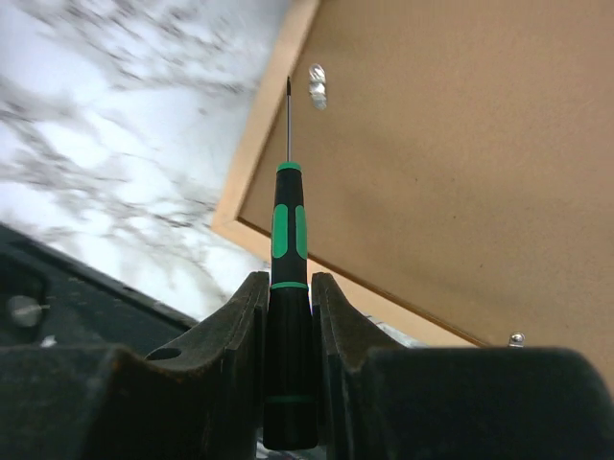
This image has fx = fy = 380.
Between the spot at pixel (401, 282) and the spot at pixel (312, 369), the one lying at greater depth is the spot at pixel (401, 282).
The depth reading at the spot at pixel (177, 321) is 29.1cm.
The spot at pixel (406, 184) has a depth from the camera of 21.4cm.
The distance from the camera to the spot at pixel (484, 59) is 19.0cm.
